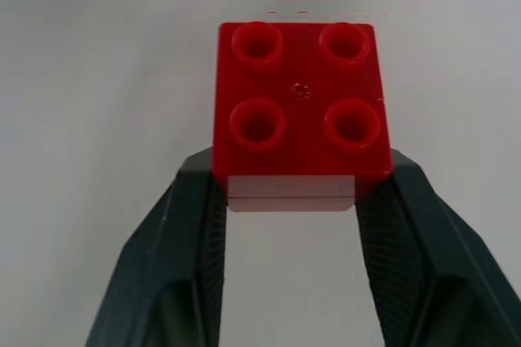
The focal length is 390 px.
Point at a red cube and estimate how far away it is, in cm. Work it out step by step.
Pixel: (301, 128)
Edges: (216, 116), (385, 116)
Size in pixels = 385 − 216 = 169 px
Real size ≈ 3.2 cm
Distance = focal length × real size / size in pixels = 390 × 3.2 / 169 = 7.4 cm
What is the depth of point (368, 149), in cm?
7.1
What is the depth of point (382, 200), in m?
0.074
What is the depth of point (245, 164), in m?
0.071
